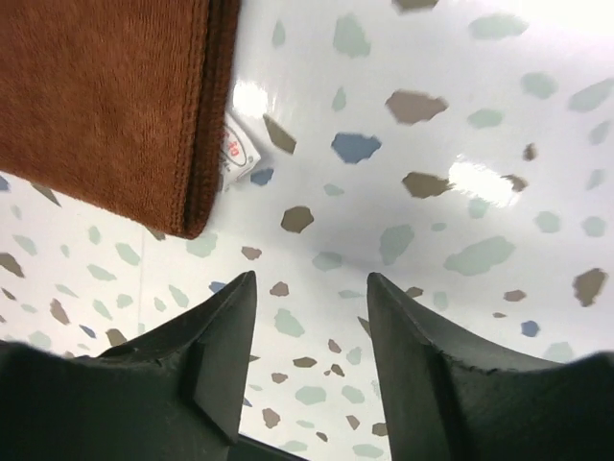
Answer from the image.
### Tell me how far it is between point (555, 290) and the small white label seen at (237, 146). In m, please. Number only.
0.149

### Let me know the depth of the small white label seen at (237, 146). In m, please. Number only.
0.158

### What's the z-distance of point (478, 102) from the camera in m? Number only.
0.132

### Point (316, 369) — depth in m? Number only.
0.215

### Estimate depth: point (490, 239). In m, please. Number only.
0.156

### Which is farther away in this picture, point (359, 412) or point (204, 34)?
point (359, 412)

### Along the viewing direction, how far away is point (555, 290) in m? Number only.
0.161

